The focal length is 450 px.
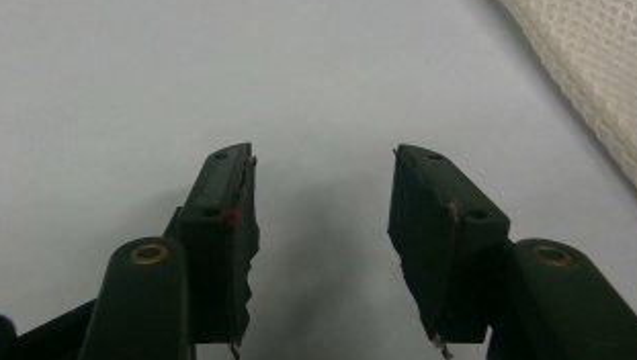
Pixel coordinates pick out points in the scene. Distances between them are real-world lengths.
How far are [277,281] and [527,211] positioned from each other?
0.076 m

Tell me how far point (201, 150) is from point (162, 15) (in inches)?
2.45

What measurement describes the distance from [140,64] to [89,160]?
0.040 metres

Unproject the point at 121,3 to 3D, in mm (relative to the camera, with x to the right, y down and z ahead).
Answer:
(-76, -68, 164)

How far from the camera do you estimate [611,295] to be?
64 millimetres

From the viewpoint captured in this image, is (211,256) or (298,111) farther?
(298,111)

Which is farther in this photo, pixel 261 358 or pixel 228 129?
pixel 228 129

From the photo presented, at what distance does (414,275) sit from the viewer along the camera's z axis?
90mm

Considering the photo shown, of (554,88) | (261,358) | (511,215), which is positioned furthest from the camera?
(554,88)

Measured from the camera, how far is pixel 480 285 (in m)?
0.076

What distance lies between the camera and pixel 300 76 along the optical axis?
0.152 meters

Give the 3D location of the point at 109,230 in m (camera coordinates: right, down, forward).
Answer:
(-0.061, 0.015, 0.124)

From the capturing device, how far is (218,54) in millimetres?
155

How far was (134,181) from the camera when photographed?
0.431 ft

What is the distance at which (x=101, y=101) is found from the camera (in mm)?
143

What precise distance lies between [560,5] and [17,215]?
0.630ft

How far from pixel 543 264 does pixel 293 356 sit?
0.067 m

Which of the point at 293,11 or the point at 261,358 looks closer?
the point at 261,358

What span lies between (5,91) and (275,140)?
0.095 metres

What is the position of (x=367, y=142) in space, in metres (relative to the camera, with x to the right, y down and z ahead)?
(0.015, -0.012, 0.142)

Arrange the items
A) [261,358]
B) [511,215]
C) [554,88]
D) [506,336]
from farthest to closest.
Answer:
[554,88] > [511,215] > [261,358] > [506,336]

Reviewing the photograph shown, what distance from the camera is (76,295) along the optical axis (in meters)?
0.116

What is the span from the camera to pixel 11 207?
125mm
